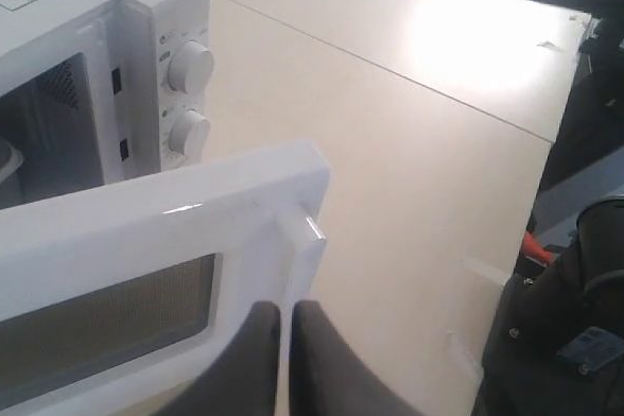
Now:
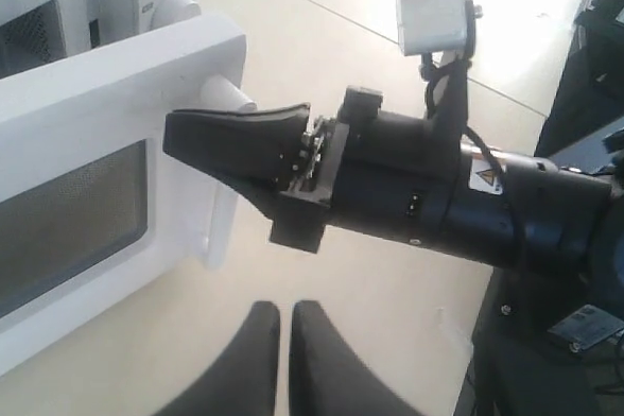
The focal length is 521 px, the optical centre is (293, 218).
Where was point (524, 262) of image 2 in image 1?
moved
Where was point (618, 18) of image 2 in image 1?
[621, 45]
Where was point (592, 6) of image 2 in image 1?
[595, 35]
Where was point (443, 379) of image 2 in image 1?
[453, 402]
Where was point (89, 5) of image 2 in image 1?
[112, 57]
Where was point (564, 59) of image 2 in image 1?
[568, 87]
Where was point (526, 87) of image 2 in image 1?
[531, 115]
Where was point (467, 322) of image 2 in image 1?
[476, 345]
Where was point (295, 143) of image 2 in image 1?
moved
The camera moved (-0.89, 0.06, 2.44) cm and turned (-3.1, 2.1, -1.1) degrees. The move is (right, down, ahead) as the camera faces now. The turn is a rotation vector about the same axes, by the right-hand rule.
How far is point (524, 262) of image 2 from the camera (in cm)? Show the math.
In image 1: it moved, so can't triangulate
Depth ≈ 27.1 cm
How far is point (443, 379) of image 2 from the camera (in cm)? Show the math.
In image 1: (453, 402)
Lens distortion: small
With the camera's turn undone = (453, 402) rotated by (3.1, -2.1, 1.1) degrees = (427, 372)
Shift in x = 427 - 443 = -16 px
Pixels from centre = 427 - 293 = 134 px
Depth = (focal length · move right - pixels from centre · move ahead) / shift = (521 · (-0.89) - 134 · 2.44) / (-16) = (-463.69 - 326.96) / (-16) = -790.65 / (-16) = 49.4 cm
